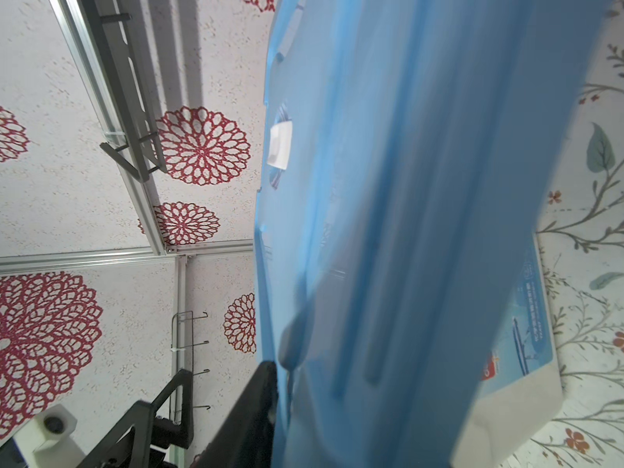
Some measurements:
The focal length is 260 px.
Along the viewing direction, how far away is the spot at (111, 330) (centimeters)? approximately 72.6 cm
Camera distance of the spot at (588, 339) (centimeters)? approximately 18.7 cm
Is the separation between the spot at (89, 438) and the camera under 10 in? no
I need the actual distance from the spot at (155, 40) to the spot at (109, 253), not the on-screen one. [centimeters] approximately 62.0 cm
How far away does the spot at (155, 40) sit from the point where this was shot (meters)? approximately 0.404 m
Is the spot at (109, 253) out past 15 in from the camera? yes
